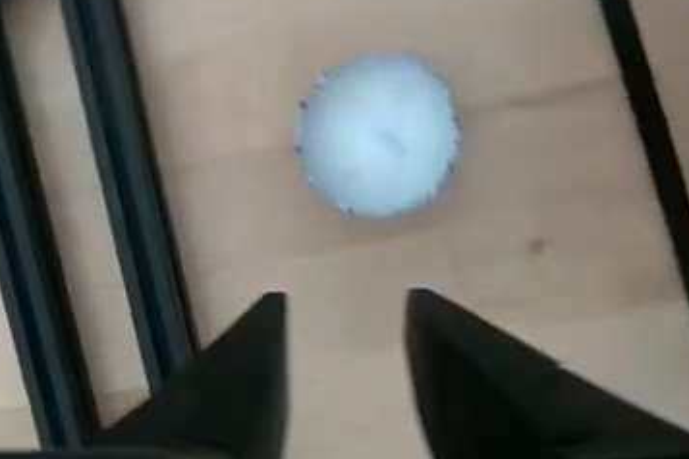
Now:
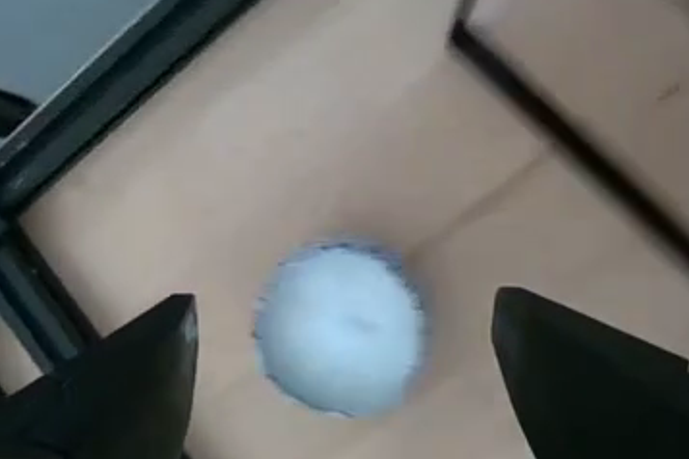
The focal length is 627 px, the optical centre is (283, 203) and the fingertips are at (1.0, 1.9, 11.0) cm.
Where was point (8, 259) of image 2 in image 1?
out of view
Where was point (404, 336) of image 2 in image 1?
[429, 168]
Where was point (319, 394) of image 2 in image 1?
[332, 186]
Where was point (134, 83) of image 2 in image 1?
out of view
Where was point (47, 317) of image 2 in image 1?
[104, 15]
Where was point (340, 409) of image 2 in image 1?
[348, 205]
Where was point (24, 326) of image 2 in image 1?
[75, 14]
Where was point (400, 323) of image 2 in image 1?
[431, 155]
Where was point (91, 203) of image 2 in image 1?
out of view
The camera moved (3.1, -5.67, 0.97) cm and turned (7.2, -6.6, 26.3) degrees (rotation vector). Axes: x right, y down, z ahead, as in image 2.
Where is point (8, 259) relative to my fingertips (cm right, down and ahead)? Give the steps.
In image 1: out of view, so can't triangulate
Estimated depth ≈ 24.6 cm
Right of the camera = (x - centre x) × depth / focal length = (8 - 283) × 24.6 / 627 = -10.8 cm
Down from the camera = (y - centre y) × depth / focal length = (259 - 203) × 24.6 / 627 = 2.2 cm
Offset = (right, down, depth) - fingertips = (-10.8, 2.2, 24.6) - (1.0, 1.9, 11.0) = (-11.8, 0.3, 13.6) cm
Would the fingertips close on that exact spot? no
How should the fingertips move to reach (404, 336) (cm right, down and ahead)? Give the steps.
In image 1: (429, 168)
Lens distortion: small
With the camera's turn undone = (429, 168) rotated by (-7.2, 6.6, -26.3) degrees = (490, 165)
Parallax in y = 165 - 336 = -171 px
Pixels from centre = 165 - 203 = -38 px
Depth = (focal length × move down - pixels from centre × move ahead) / parallax = (627 × (-5.67) - (-38) × 0.97) / (-171) = (-3555.09 - (-36.86)) / (-171) = -3518.23 / (-171) = 20.6 cm
Right of the camera = (x - centre x) × depth / focal length = (404 - 283) × 20.6 / 627 = 4.0 cm
Down from the camera = (y - centre y) × depth / focal length = (336 - 203) × 20.6 / 627 = 4.4 cm
Offset = (right, down, depth) - fingertips = (4.0, 4.4, 20.6) - (1.0, 1.9, 11.0) = (3.0, 2.5, 9.6) cm
Would the fingertips close on that exact spot? no
